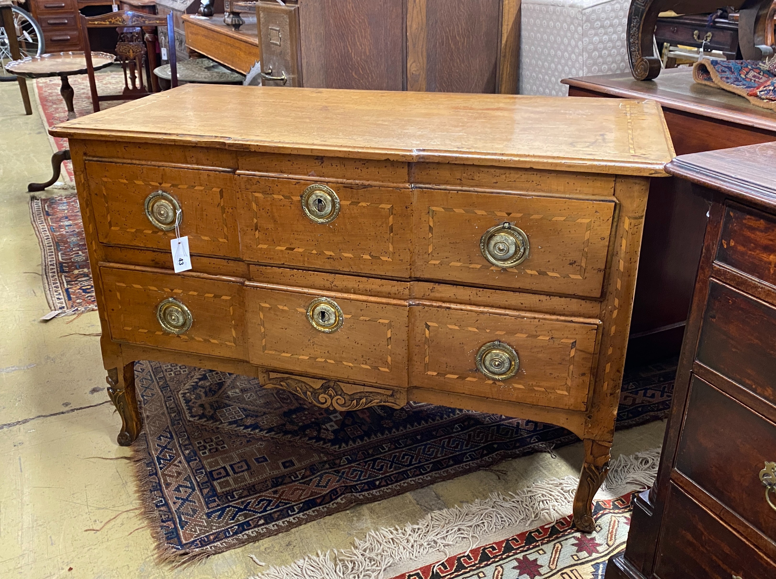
Measure the straight-line distance from the blue patterned rug at (x=312, y=453) to the scrolled foot at (x=590, y=482). Report lengths in metres. Tell me briefly.
=> Just about 0.67 metres.
Need depth of the lower drawer at (x=504, y=355) from the camera. Report lengths in metres. Tell me briefly.
=> 2.05 metres.
If you measured straight from the wooden drawer front at (x=542, y=225) to the wooden commode at (x=376, y=247) with a ruler, what would you get? Report lengths in metres. Tell me briefly.
=> About 0.33 metres apart.
Which is nearest the camera out of the blue patterned rug at (x=312, y=453) and the wooden commode at (x=376, y=247)? Tell me briefly.
=> The wooden commode is closest.
Who's farther from the camera here, pixel (x=747, y=324) or pixel (x=338, y=158)? Tell me briefly.
=> Pixel (x=338, y=158), I'd say.
Tell me if the wooden drawer front at (x=542, y=225) is farther away than pixel (x=711, y=129).
=> no
Measure how far the lower drawer at (x=504, y=355) and pixel (x=248, y=408) are from each other. Report lengths in metres. Tell me briefly.
=> Around 0.85 metres.
